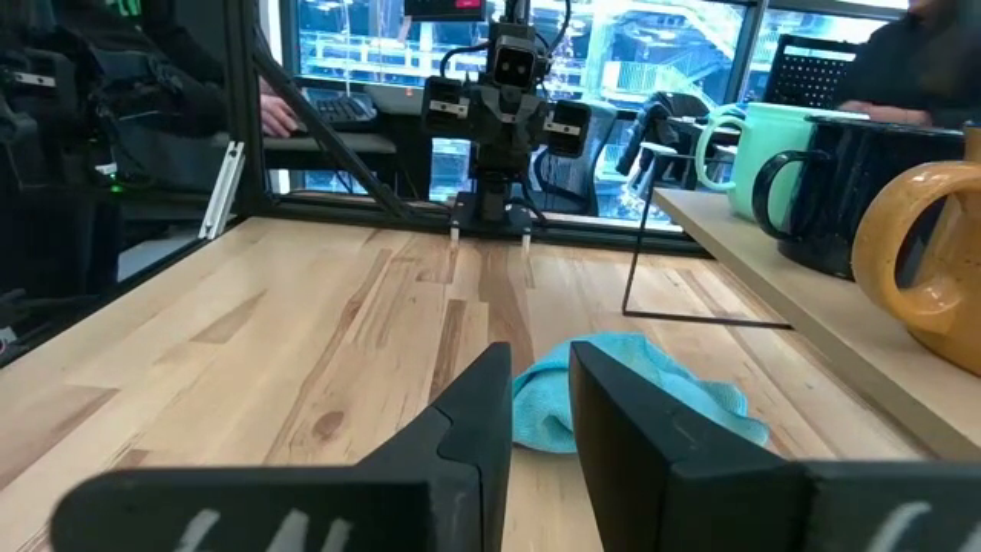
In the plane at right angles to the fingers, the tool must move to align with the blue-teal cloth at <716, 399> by 6 inches to the right and 7 inches down.
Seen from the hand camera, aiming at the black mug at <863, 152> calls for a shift up.
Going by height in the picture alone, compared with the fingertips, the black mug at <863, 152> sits higher.
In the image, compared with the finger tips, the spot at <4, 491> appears lower.
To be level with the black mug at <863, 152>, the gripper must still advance 8 inches.
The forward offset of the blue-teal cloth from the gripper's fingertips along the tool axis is 9 inches.
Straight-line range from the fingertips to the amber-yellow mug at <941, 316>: 9 inches.
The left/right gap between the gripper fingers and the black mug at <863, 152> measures 8 inches to the right.
